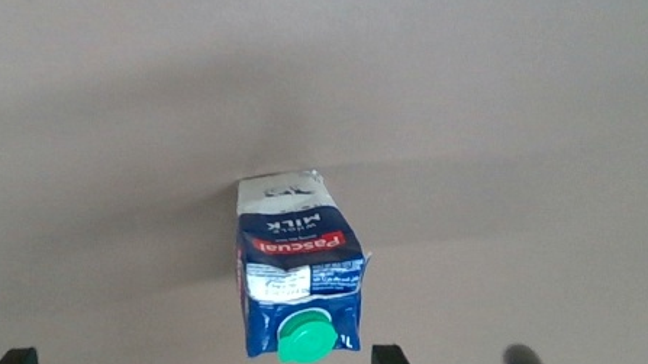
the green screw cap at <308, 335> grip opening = 3 centimetres
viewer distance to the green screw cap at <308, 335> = 32 centimetres
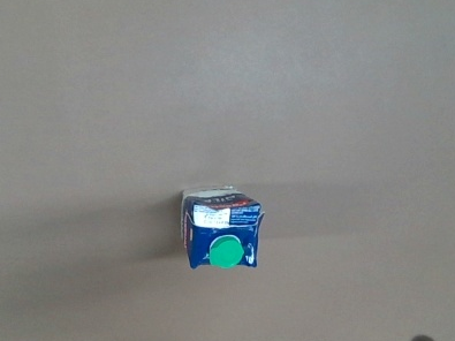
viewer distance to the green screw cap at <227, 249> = 44 centimetres
